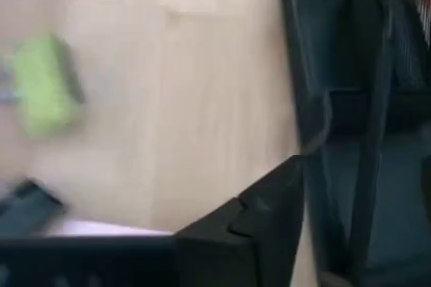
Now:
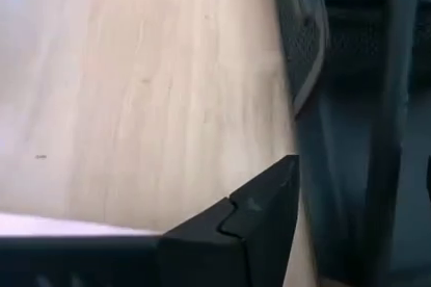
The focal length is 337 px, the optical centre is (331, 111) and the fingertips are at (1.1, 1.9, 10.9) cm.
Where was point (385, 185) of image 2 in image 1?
[366, 208]
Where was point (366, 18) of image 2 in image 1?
[356, 98]
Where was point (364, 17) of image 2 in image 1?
[355, 97]
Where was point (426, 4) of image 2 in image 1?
[398, 92]
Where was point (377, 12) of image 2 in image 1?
[364, 95]
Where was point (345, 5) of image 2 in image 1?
[343, 94]
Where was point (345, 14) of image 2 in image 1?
[343, 94]
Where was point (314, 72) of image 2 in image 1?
[320, 137]
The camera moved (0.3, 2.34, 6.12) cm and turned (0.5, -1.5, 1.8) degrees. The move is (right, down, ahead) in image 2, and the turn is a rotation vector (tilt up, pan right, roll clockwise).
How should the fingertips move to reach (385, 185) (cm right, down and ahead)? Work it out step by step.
Same point in image 1: (366, 208)
Lens distortion: small, but the parallax is too slight for a reliable depth
Depth: about 10.5 cm
Right of the camera = (x - centre x) * depth / focal length = (385 - 331) * 10.5 / 337 = 1.7 cm
Down from the camera = (y - centre y) * depth / focal length = (185 - 111) * 10.5 / 337 = 2.3 cm
Offset = (right, down, depth) - fingertips = (1.7, 2.3, 10.5) - (1.1, 1.9, 10.9) = (0.6, 0.4, -0.4) cm
Between the fingers? yes
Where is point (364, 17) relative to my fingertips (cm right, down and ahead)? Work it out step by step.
Same point in image 1: (355, 97)
Lens distortion: small
Corrected for the turn = (355, 97) rotated by (-0.5, 1.5, -1.8) degrees = (363, 99)
Shift in y = 99 - 17 = 82 px
Pixels from centre = 99 - 111 = -12 px
Depth = (focal length * move down - pixels from centre * move ahead) / shift = (337 * 2.34 - (-12) * 6.12) / 82 = (788.58 - (-73.44)) / 82 = 862.02 / 82 = 10.5 cm
Right of the camera = (x - centre x) * depth / focal length = (364 - 331) * 10.5 / 337 = 1.0 cm
Down from the camera = (y - centre y) * depth / focal length = (17 - 111) * 10.5 / 337 = -2.9 cm
Offset = (right, down, depth) - fingertips = (1.0, -2.9, 10.5) - (1.1, 1.9, 10.9) = (-0.1, -4.8, -0.4) cm
Between the fingers? no
